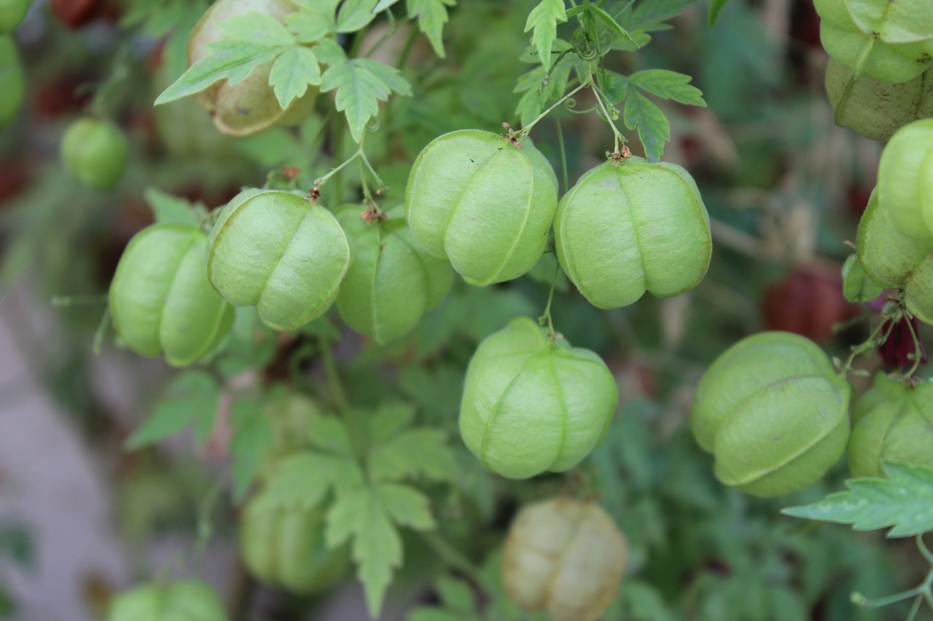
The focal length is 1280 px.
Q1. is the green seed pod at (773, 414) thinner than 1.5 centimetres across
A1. no

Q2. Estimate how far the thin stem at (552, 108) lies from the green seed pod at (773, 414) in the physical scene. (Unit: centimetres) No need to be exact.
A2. It comes to 7 centimetres.

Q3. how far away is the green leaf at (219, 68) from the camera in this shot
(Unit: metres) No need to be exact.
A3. 0.24 metres from the camera.

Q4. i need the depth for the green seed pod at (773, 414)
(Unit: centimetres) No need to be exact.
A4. Looks like 25 centimetres.

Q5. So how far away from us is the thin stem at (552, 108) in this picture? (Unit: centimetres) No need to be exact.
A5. Roughly 23 centimetres from the viewpoint.

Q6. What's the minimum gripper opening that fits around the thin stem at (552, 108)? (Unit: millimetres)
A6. Probably around 1 millimetre.

